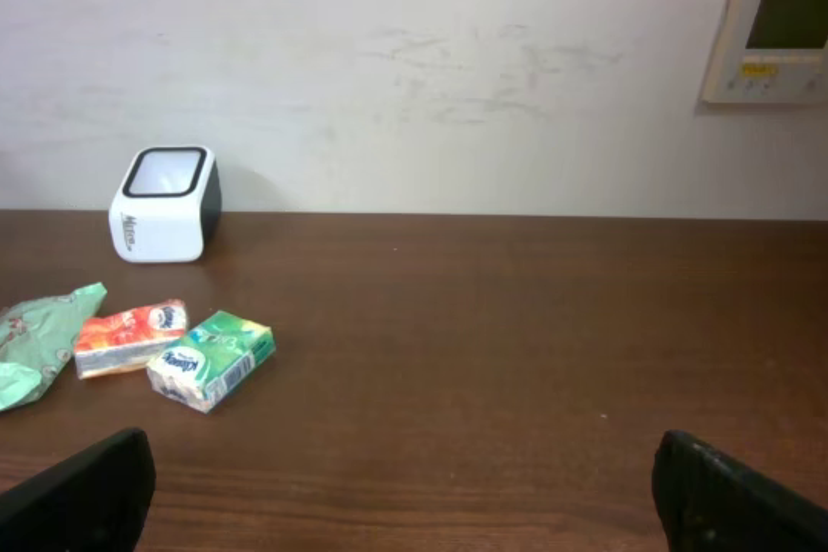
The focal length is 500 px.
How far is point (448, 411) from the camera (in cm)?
33.4
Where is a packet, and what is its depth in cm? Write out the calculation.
Position in the image: (206, 362)
Opposite edges: (169, 396), (249, 322)
Span in the image = sqrt((249 - 169)^2 + (396 - 322)^2) = 109 px
Physical span ≈ 7.2 cm
Distance from the camera = focal length * physical span / span in the image = 500 * 7.2 / 109 = 33.0 cm
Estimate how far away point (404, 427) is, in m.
0.32
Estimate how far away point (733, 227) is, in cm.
60.8
